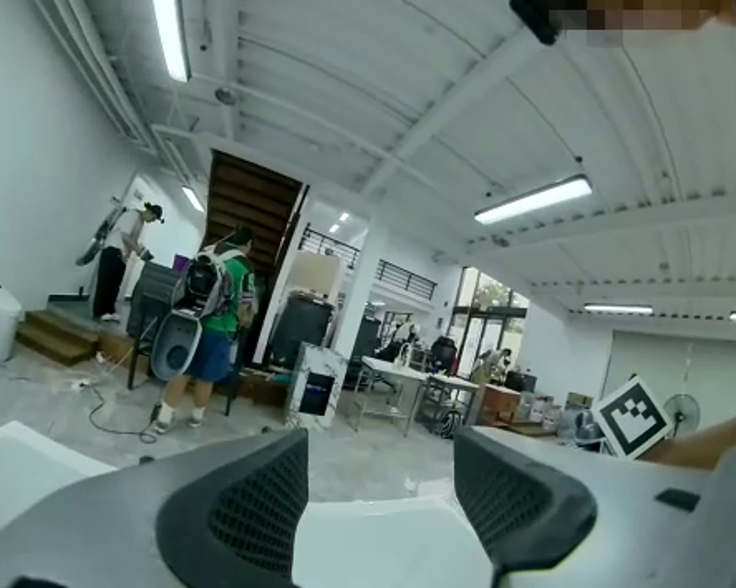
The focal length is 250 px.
The depth at point (272, 252) is 4.2 m.
The depth at point (246, 388) is 2.5 m.
The depth at point (564, 408) is 4.3 m.
The depth at point (262, 103) is 2.1 m.
